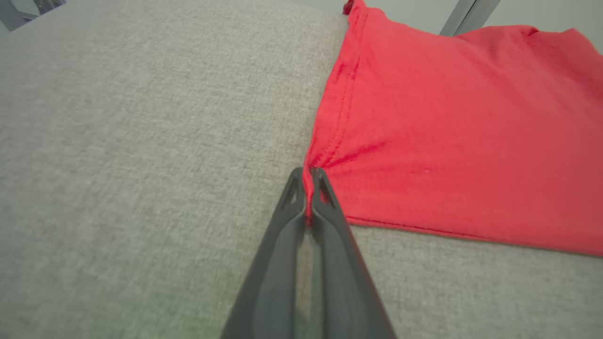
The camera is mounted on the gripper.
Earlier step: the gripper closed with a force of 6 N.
- How far does the camera sit from the red fabric at pixel 423,141 (cm)?
- 12.5 cm
- Quick sanity check: the spot at pixel 281,151 more than 4.8 cm out from the camera?
- yes
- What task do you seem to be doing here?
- You seem to be handling a piece of red cloth, perhaps to fold or spread it.
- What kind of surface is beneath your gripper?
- A grey-green, fabric-like surface
- What is the distance between the camera and the spot at pixel 93,309 (cm)?
- 7.1 cm
- So how far is the red fabric at pixel 423,141 from the spot at pixel 93,309 (cm)?
- 15.7 cm
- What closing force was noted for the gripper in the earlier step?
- 6 N
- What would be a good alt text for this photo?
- A dark two-fingered gripper pinches the edge of a red cloth lying on a grey-green surface.
